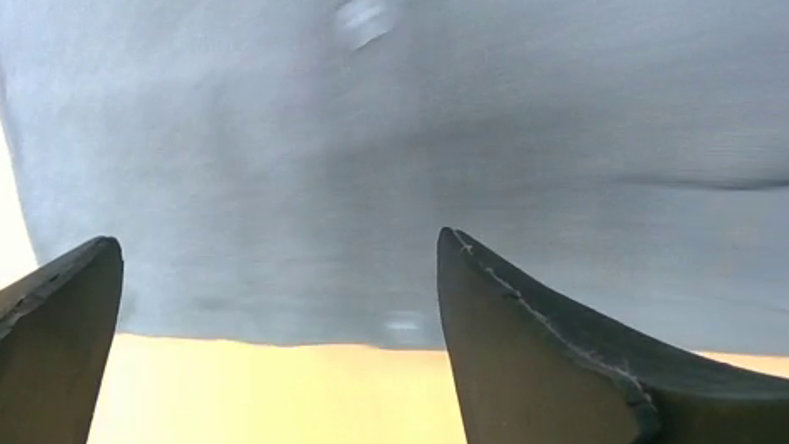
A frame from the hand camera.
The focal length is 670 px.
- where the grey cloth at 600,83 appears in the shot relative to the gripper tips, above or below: above
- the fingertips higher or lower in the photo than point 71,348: higher
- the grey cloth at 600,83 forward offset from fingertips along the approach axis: 54 millimeters
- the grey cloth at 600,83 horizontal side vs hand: right
